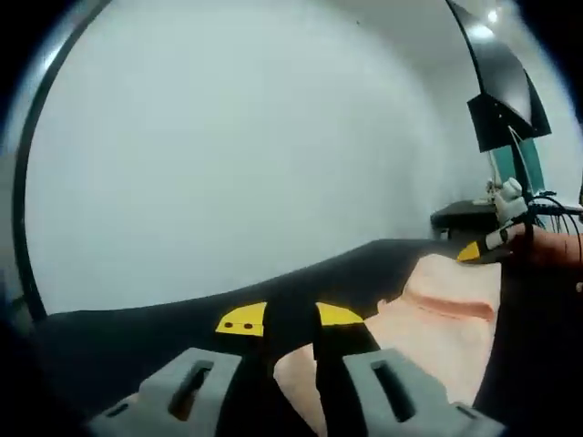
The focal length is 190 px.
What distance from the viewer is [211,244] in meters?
0.412

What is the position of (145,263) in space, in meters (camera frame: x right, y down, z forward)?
(-0.335, 0.100, 0.323)

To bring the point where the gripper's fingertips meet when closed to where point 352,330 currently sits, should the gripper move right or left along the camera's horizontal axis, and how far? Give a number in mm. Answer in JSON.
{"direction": "right", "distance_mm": 28}

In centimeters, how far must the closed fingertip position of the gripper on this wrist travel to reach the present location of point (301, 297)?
23.6

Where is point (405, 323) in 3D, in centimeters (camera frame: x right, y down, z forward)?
(13.7, 13.1, 18.7)

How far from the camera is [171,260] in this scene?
359mm

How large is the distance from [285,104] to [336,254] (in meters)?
0.503

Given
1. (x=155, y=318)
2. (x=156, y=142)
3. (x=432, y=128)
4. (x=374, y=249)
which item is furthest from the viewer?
(x=432, y=128)

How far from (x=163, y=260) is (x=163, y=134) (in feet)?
0.961

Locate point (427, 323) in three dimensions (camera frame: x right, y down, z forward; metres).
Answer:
(0.161, 0.129, 0.170)

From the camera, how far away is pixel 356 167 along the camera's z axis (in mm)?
671

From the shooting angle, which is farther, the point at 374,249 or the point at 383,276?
the point at 374,249

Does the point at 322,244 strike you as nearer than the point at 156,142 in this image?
No

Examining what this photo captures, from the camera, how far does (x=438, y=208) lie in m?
1.111

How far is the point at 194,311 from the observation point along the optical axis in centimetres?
30.5

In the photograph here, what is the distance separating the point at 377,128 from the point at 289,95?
0.452m

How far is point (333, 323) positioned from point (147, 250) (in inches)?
16.79

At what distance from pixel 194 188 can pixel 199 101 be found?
233 mm

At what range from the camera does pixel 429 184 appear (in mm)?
1027

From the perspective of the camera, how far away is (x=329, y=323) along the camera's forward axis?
7.9 cm

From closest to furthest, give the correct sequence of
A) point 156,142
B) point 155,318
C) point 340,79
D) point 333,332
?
point 333,332, point 155,318, point 156,142, point 340,79

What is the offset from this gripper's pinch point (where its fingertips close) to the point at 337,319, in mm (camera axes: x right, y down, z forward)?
(22, -2, -42)

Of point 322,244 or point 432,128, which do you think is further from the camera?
point 432,128

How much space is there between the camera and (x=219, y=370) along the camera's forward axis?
0.046 meters

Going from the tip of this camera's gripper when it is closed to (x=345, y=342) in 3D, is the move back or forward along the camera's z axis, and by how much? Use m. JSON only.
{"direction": "back", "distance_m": 0.059}

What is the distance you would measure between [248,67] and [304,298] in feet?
2.131

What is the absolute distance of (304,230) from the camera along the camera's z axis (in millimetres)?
547
